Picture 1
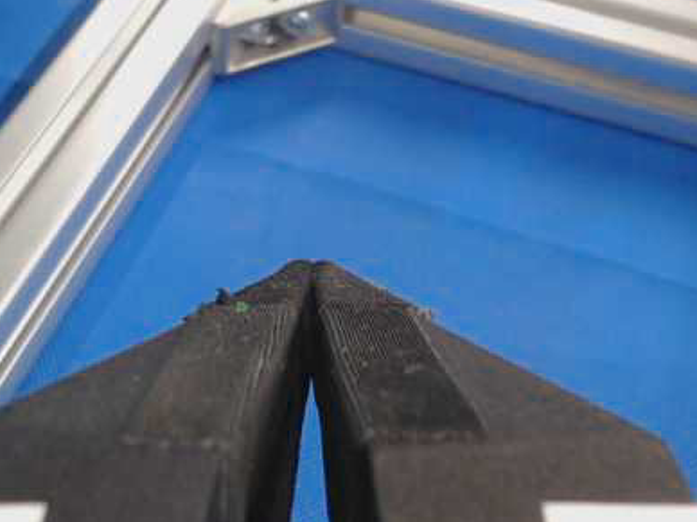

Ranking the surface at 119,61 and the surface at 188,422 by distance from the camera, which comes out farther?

The surface at 119,61.

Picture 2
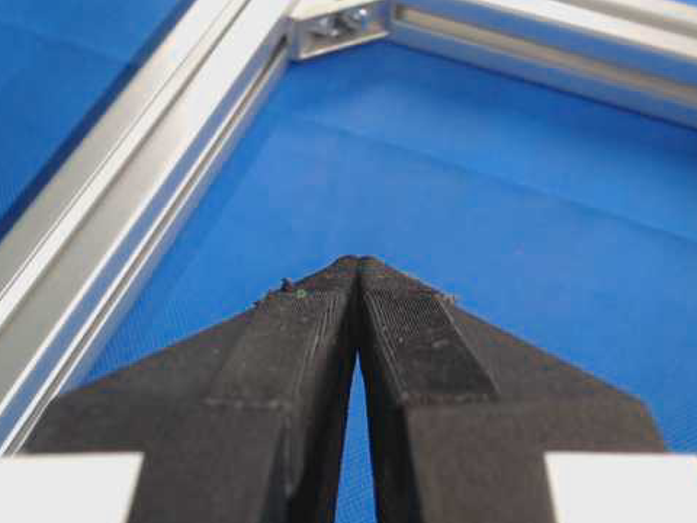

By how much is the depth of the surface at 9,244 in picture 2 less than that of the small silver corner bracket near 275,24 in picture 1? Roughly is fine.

3 in.

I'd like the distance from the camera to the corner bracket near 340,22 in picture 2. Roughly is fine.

Approx. 13 in.

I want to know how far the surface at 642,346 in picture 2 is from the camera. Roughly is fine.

Approx. 10 in.

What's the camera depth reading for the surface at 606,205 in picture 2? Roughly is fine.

Approx. 11 in.

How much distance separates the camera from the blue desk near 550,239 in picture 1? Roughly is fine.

Approx. 12 in.

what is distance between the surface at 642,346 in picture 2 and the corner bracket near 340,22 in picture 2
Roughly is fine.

Approx. 6 in.

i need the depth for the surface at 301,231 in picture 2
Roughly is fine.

Approx. 11 in.

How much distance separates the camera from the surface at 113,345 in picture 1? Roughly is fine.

Approx. 10 in.

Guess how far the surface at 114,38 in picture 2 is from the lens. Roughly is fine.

Approx. 13 in.

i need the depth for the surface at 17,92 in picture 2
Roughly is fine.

Approx. 12 in.

